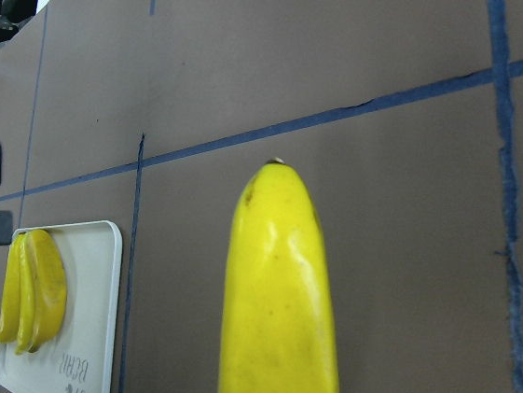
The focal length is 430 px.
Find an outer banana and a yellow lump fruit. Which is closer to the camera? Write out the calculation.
Outer banana: pixel (278, 362), depth: about 12.0 cm
Yellow lump fruit: pixel (34, 294), depth: about 64.3 cm
Depths: 12.0 < 64.3
Closer to the camera: outer banana
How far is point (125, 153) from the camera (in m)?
0.575
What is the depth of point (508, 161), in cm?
25.6
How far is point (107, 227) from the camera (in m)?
0.572
